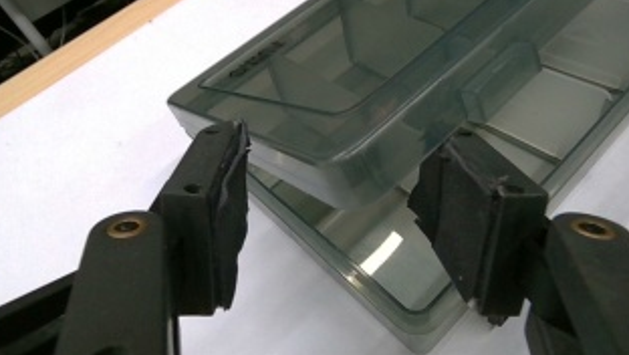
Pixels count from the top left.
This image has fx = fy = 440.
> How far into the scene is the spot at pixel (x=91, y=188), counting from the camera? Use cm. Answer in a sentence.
The depth of the spot at pixel (x=91, y=188) is 23.1 cm.
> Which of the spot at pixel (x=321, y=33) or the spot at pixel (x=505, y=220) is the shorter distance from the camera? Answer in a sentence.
In the depth comparison of the spot at pixel (x=321, y=33) and the spot at pixel (x=505, y=220), the closer one is the spot at pixel (x=505, y=220).
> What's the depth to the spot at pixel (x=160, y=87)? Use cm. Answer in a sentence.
The distance between the lens and the spot at pixel (x=160, y=87) is 27.4 cm.
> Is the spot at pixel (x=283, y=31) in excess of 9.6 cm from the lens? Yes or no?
Yes
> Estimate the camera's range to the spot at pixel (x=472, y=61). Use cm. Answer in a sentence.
The camera's distance to the spot at pixel (x=472, y=61) comes out to 9.1 cm.
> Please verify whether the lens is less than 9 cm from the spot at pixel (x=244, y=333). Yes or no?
No
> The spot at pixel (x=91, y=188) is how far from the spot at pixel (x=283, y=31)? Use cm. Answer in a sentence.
From the spot at pixel (x=283, y=31) to the spot at pixel (x=91, y=188) it is 13.2 cm.
